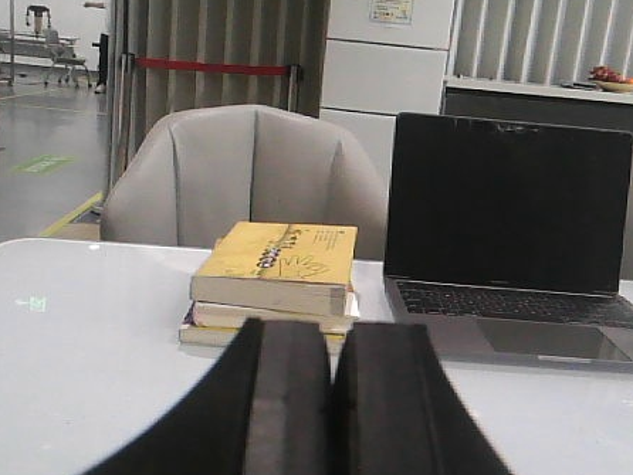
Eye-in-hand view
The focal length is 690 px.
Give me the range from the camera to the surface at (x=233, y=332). approximately 66.1 cm
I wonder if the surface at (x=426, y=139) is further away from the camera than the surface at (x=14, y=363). yes
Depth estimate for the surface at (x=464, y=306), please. approximately 78.2 cm
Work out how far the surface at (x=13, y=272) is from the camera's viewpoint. approximately 80.0 cm
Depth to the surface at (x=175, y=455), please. approximately 7.9 cm
